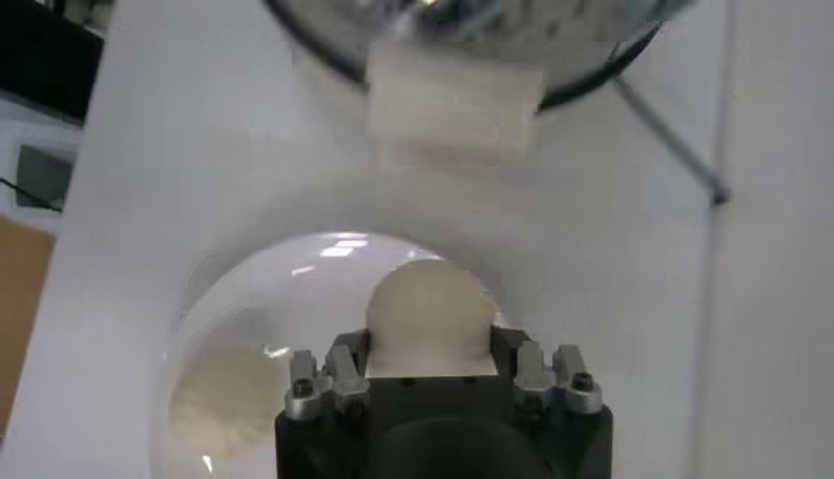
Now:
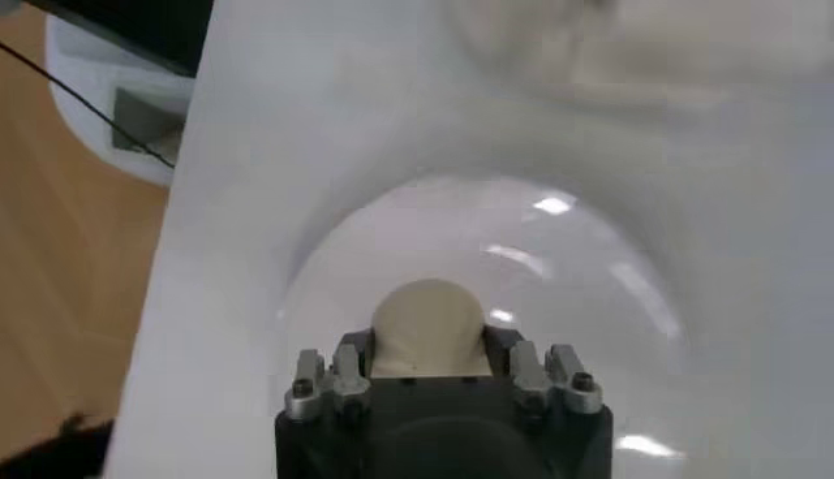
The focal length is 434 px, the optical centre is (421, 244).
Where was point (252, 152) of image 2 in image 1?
[134, 219]
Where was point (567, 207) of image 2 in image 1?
[421, 256]
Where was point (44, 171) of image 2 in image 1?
out of view
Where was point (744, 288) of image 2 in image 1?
[579, 316]
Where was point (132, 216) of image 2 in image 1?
[42, 273]
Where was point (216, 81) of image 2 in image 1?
[99, 154]
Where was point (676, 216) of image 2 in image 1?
[519, 258]
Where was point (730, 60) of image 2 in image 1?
[553, 126]
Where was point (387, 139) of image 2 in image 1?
[262, 203]
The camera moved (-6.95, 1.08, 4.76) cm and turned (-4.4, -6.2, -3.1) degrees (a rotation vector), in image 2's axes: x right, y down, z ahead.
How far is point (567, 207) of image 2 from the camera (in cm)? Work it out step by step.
Same point in image 1: (421, 256)
Lens distortion: small
Without the rotation = (421, 256) rotated by (4.4, 6.2, 3.1) degrees = (468, 224)
Shift in x = 468 − 567 = -99 px
Pixels from centre = 468 − 421 = 47 px
Depth = (focal length × move right − pixels from centre × move ahead) ÷ shift = (434 × (-6.95) − 47 × 4.76) ÷ (-99) = (-3016.3 − 223.72) ÷ (-99) = -3240.02 ÷ (-99) = 32.7 cm
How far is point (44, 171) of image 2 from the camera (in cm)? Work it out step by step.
Same point in image 1: out of view, so can't triangulate
Estimated depth ≈ 112.5 cm
